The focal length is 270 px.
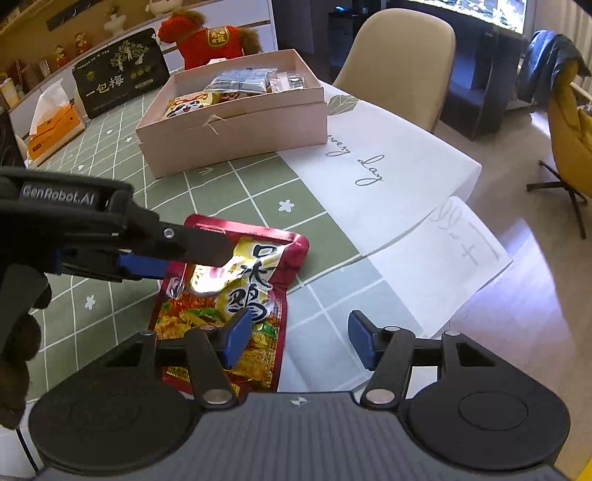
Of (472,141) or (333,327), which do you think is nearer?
(333,327)

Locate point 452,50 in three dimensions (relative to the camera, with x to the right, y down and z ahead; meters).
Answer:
(0.398, -0.517, 0.488)

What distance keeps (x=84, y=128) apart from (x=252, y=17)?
1138mm

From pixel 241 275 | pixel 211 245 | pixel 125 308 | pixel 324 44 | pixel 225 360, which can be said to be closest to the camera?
pixel 225 360

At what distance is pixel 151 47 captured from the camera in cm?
44.5

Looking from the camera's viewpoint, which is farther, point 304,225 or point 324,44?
point 324,44

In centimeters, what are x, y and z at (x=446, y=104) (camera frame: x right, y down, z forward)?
(109.2, -108.6, 162.1)

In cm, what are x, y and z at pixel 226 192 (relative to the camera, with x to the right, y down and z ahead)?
(-6.7, -5.4, 24.8)

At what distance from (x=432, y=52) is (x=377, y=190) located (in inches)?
24.92

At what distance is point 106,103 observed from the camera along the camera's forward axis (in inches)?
19.05

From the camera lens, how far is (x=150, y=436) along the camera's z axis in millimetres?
39

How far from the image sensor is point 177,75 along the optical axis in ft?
1.108

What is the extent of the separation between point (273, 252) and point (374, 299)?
0.073m

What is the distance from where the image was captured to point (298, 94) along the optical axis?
235 millimetres

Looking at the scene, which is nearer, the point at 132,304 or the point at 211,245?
the point at 211,245

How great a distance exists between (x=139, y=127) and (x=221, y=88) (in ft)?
0.375

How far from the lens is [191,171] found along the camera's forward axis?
278 millimetres

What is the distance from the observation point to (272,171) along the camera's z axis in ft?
0.852

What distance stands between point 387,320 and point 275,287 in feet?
0.245

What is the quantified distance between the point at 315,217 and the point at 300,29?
3.462m

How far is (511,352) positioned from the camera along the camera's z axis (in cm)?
79.9

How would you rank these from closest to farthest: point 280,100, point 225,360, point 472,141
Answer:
point 225,360 → point 280,100 → point 472,141

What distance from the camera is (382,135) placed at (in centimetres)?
26.7
